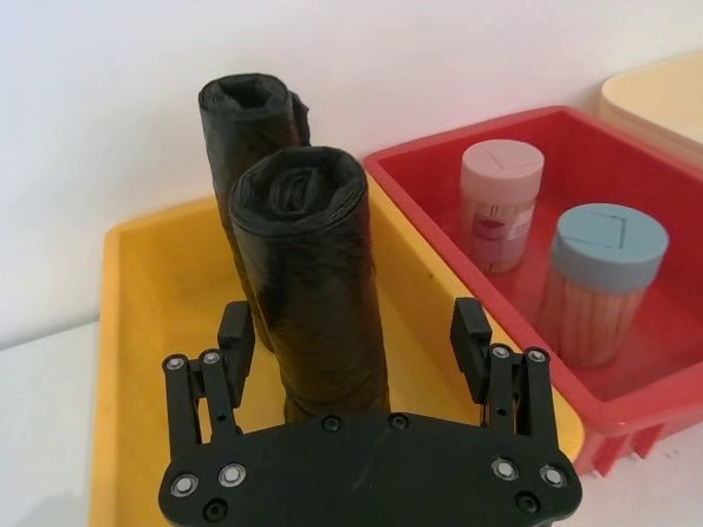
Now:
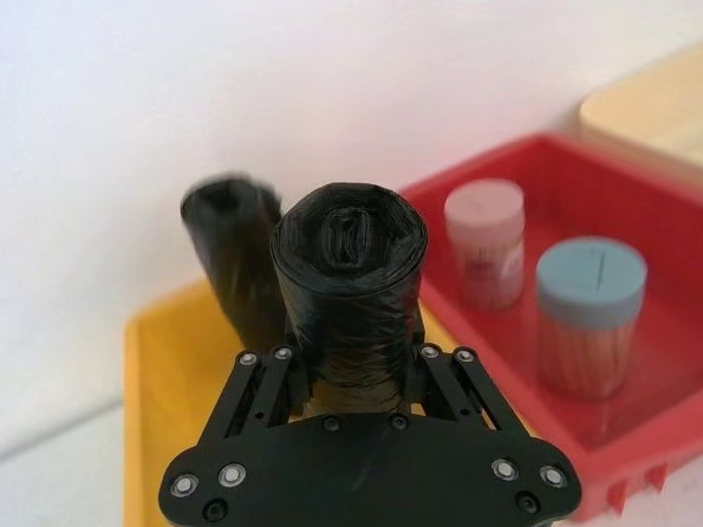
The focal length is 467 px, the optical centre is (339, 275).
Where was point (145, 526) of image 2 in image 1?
[120, 434]
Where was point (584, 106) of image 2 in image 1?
[605, 87]
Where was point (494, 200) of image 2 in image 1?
[514, 157]
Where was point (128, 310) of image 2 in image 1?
[113, 219]
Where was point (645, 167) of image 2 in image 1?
[664, 149]
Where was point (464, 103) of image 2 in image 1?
[494, 58]
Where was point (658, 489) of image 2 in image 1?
[642, 456]
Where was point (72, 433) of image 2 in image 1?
[34, 345]
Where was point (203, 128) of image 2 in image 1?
[226, 26]
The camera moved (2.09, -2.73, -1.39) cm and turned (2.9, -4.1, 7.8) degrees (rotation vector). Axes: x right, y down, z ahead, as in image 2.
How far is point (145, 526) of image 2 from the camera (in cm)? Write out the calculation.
Same point in image 1: (120, 434)
Lens distortion: small
Corrected for the turn = (120, 434) rotated by (-2.9, 4.1, -7.8) degrees = (180, 482)
Shift in y = 482 - 526 = -44 px
Pixels from centre = 482 - 275 = 207 px
Depth = (focal length * move down - pixels from centre * move ahead) / shift = (467 * (-2.73) - 207 * (-1.39)) / (-44) = (-1274.91 - (-287.73)) / (-44) = -987.18 / (-44) = 22.4 cm
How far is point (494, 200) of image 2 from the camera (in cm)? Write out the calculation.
Same point in image 1: (514, 157)
Lens distortion: small
Corrected for the turn = (514, 157) rotated by (-2.9, 4.1, -7.8) degrees = (534, 154)
Shift in y = 154 - 200 = -46 px
Pixels from centre = 154 - 275 = -121 px
Depth = (focal length * move down - pixels from centre * move ahead) / shift = (467 * (-2.73) - (-121) * (-1.39)) / (-46) = (-1274.91 - 168.19) / (-46) = -1443.1 / (-46) = 31.4 cm
